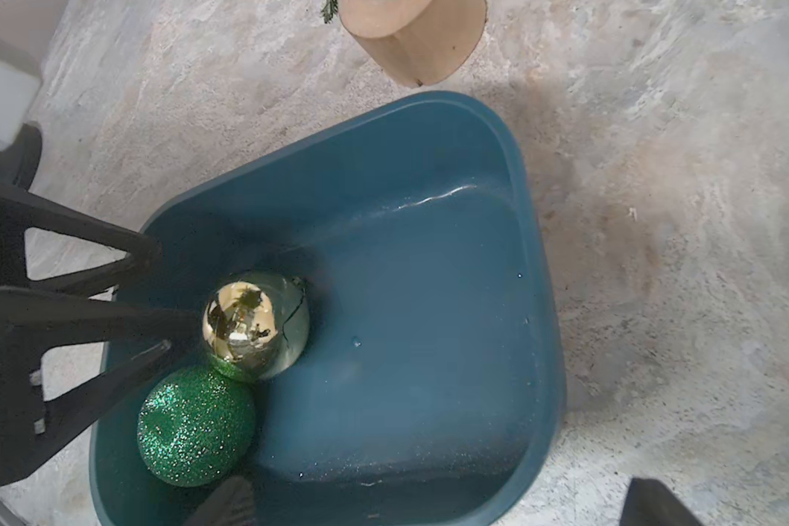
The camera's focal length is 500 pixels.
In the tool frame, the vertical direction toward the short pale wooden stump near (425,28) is up.
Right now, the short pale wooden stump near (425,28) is 23.3 cm from the gripper tips.
